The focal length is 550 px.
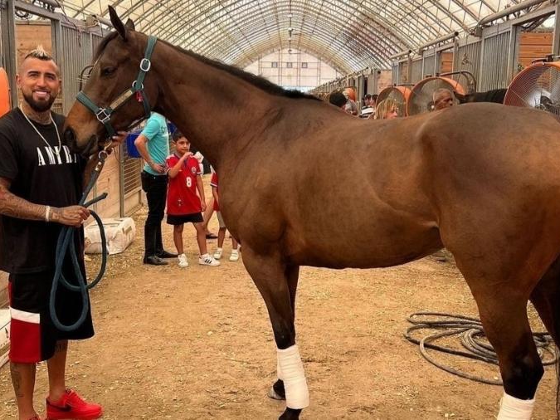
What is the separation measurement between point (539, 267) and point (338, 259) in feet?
2.75

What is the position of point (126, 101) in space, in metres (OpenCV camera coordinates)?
(-0.77, -0.55, 2.74)

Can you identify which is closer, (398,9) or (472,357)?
(472,357)

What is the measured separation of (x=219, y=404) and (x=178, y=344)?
98cm

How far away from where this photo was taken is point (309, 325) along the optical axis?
435 centimetres

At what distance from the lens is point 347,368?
11.7 feet

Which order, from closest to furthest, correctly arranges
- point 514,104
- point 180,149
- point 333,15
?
point 514,104 → point 180,149 → point 333,15

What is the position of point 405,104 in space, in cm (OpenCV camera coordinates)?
(190, -160, 827)

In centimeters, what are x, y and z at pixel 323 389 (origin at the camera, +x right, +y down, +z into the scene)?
(26, 109, 331)

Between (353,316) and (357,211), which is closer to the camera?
(357,211)

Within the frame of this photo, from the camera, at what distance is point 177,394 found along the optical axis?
325cm

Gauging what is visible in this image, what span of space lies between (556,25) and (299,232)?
365 cm

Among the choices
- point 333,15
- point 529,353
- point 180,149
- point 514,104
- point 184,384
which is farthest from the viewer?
point 333,15

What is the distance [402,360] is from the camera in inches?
146

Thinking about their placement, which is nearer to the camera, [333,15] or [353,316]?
[353,316]

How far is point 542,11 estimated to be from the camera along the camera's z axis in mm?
5103

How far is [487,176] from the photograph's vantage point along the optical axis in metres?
2.01

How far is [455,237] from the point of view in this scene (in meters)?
2.08

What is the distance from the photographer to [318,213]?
95.6 inches

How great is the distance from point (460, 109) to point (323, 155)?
2.00ft

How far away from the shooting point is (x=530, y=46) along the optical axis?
729 centimetres

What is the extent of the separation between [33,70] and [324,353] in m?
2.54

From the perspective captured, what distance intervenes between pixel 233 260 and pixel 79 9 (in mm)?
11529
